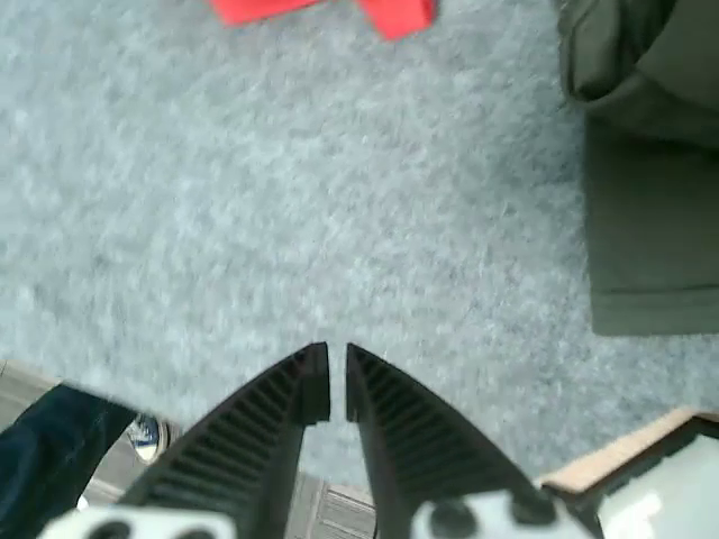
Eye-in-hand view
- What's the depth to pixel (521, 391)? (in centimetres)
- roughly 21.9 centimetres
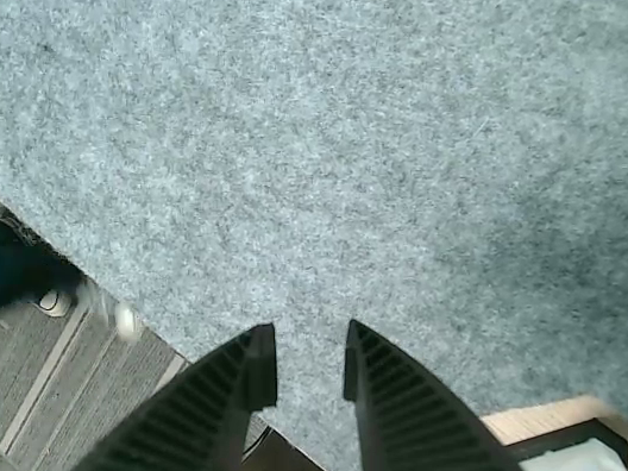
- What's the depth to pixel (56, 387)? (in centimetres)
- roughly 116.2 centimetres
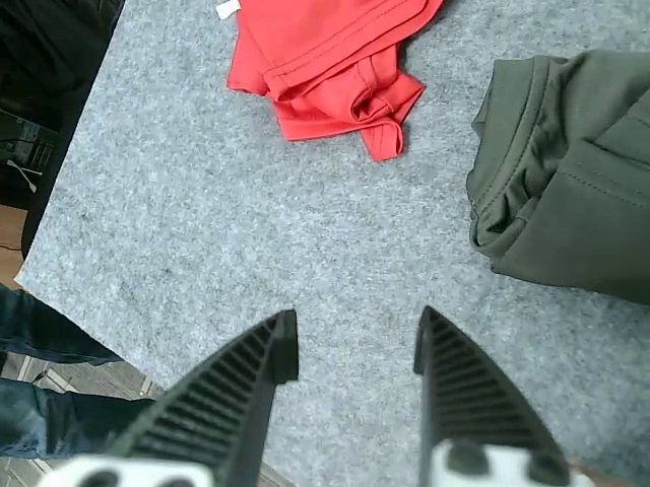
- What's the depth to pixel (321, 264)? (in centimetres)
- roughly 29.8 centimetres
